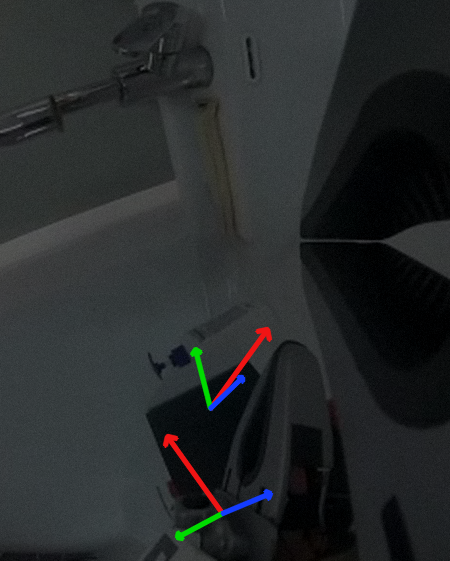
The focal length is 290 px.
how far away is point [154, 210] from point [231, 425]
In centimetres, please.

58.8 cm.

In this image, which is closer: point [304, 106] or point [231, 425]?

Point [304, 106].

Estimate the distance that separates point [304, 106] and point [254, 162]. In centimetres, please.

8.8 cm.

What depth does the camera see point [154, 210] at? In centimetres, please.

53.1 cm.

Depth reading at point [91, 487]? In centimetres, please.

98.6 cm.

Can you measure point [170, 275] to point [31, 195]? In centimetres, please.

29.1 cm.

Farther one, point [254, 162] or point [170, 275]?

Point [170, 275].

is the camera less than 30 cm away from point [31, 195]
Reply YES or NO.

NO.

